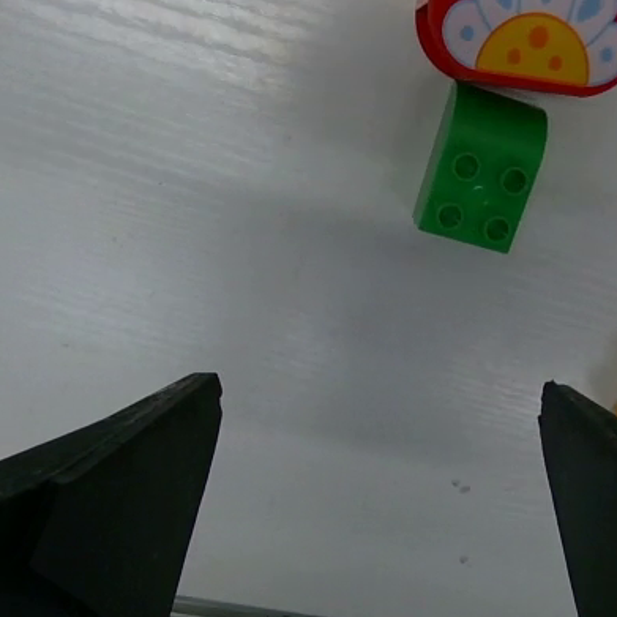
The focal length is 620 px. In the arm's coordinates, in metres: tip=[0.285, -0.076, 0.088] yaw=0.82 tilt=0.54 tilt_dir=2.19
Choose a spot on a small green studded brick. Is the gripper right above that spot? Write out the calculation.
Small green studded brick: at (493, 136)
Spot straight below the gripper: (359, 294)
Gap right in the picture: about 0.042 m
Gap up in the picture: about 0.057 m
Picture right, in the arm's axes = (cos(yaw), sin(yaw)) = (cos(0.82), sin(0.82)) = (0.682, 0.731)
Picture up, in the arm's axes = (-sin(yaw), cos(yaw)) = (-0.731, 0.682)
Move = gap right * picture right + gap up * picture up = 0.042 * (0.682, 0.731) + 0.057 * (-0.731, 0.682) = (-0.013, 0.070) m
Goal = tip + move = (0.285, -0.076) + (-0.013, 0.070) = (0.272, -0.006) m
Distance to move = sqrt((-0.013)^2 + 0.070^2) = 0.071 m
Lined up (within 0.02 m)? 0.071 >= 0.02, so no
